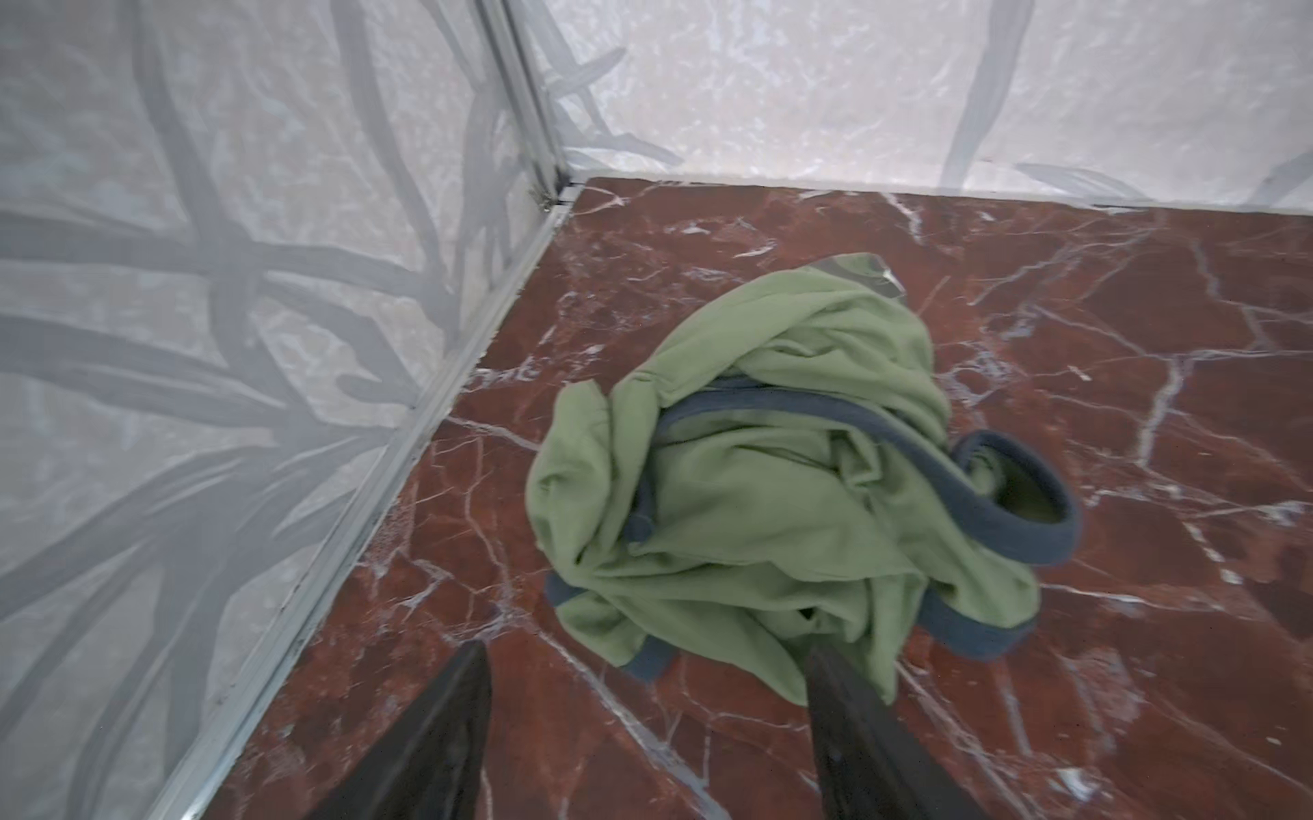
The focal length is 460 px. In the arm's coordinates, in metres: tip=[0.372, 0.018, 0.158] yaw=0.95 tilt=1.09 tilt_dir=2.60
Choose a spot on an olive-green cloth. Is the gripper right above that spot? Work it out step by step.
Olive-green cloth: at (768, 496)
Spot straight below the gripper: (695, 723)
Offset right in the image ≈ 0.041 m
Offset up in the image ≈ 0.076 m
Image right, in the arm's axes = (cos(yaw), sin(yaw)) = (cos(0.95), sin(0.95)) = (0.582, 0.813)
Image up, in the arm's axes = (-sin(yaw), cos(yaw)) = (-0.813, 0.582)
Move = offset right * image right + offset up * image up = 0.041 * (0.582, 0.813) + 0.076 * (-0.813, 0.582) = (-0.038, 0.078) m
New position = tip + move = (0.372, 0.018) + (-0.038, 0.078) = (0.334, 0.096) m
Length of the move = sqrt((-0.038)^2 + 0.078^2) = 0.087 m
Lined up (within 0.02 m)? 0.087 >= 0.02, so no
